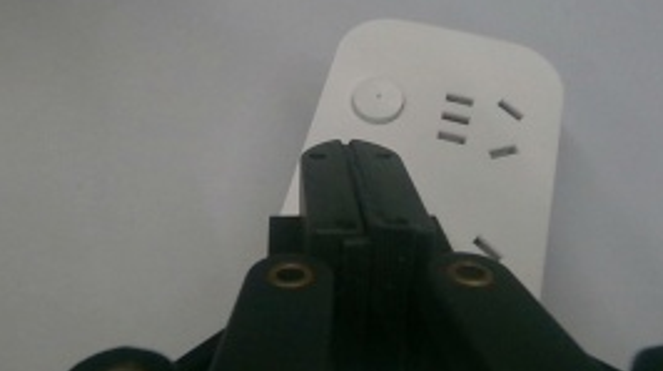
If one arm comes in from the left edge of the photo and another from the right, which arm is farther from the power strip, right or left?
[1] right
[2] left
2
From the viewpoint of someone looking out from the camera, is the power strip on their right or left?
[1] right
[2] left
1
